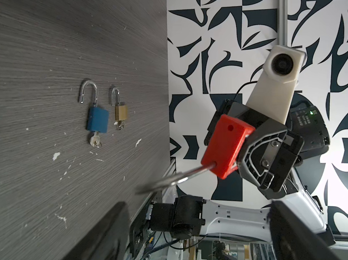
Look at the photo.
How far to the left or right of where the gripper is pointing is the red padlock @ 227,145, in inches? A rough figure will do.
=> right: 1in
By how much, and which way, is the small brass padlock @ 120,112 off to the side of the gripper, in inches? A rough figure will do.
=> left: 6in
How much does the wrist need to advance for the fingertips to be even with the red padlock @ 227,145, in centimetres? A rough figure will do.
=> 4cm
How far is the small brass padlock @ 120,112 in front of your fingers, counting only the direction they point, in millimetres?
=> 269mm
